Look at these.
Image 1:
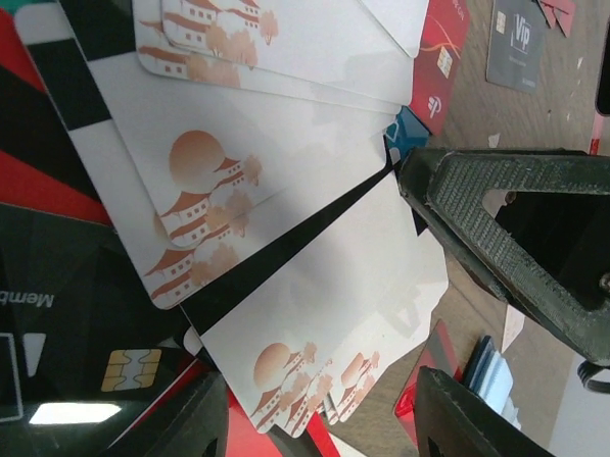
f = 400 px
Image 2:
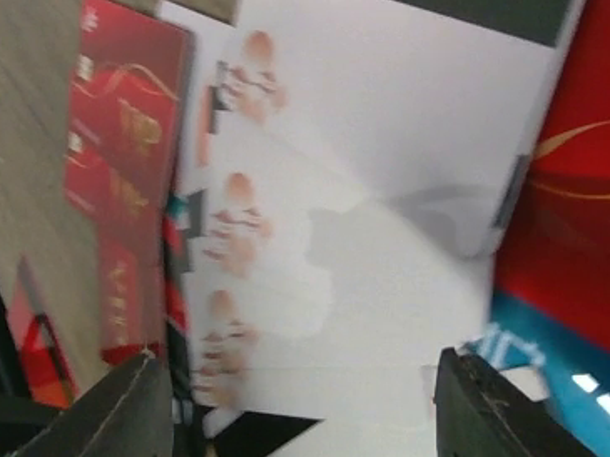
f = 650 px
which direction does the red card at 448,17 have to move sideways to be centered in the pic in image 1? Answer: left
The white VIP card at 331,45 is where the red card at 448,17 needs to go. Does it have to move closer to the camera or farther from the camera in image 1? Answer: closer
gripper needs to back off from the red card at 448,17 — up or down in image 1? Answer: down
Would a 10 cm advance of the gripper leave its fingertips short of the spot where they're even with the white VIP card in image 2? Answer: Nope.
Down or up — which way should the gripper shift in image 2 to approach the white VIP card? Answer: up
